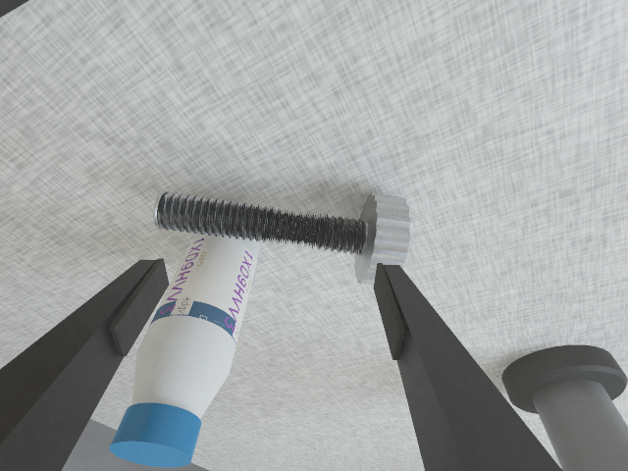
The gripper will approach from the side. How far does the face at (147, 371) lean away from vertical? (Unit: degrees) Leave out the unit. 19
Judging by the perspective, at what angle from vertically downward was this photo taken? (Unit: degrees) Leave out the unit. 41
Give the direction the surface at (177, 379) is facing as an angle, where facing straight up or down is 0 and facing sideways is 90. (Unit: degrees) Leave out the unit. 71
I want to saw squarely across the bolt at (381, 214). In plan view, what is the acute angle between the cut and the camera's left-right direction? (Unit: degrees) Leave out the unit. 85
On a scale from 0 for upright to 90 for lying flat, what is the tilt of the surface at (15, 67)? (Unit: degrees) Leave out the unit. 90
